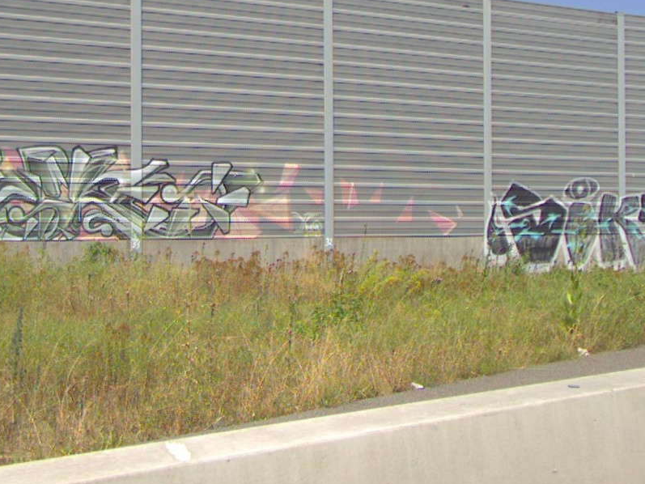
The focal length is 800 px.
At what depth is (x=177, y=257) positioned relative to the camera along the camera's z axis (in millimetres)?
12837

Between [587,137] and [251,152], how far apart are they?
8729 millimetres

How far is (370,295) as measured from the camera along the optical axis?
36.5 ft

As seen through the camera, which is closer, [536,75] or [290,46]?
[290,46]

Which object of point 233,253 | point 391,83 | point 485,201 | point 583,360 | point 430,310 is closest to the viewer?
point 583,360

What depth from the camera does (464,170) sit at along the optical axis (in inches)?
703

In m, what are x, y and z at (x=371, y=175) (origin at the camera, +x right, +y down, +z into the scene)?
(0.95, -1.31, 16.58)

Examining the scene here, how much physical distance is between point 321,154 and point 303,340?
7972mm

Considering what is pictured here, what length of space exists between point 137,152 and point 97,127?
0.84m

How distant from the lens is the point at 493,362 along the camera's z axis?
8.71m

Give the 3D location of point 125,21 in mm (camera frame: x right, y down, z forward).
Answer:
(-3493, -3761, 13646)

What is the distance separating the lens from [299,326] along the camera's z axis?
9.08 m

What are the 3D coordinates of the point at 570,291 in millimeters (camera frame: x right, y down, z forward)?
(2963, 573, 10535)

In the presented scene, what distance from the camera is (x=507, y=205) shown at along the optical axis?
18516mm

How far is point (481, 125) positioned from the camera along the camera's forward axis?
59.1 ft

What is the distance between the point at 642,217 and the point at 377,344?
47.7 feet

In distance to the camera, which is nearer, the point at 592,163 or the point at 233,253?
the point at 233,253

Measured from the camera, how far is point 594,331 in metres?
10.3

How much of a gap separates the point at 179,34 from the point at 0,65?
333 cm

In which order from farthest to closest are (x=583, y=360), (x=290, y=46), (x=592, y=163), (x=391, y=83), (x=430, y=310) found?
(x=592, y=163) > (x=391, y=83) > (x=290, y=46) > (x=430, y=310) > (x=583, y=360)

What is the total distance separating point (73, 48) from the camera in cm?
1317

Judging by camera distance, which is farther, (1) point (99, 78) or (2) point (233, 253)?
(1) point (99, 78)

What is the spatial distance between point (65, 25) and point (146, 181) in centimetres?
299
